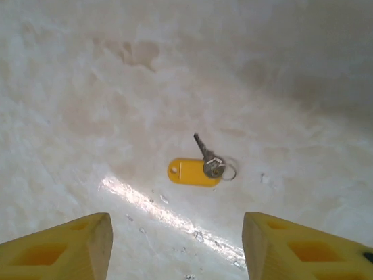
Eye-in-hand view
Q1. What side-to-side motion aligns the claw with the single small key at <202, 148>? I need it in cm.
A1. 2.3 centimeters to the right.

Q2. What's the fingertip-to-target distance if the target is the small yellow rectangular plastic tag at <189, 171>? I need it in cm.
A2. 14.4 centimeters.

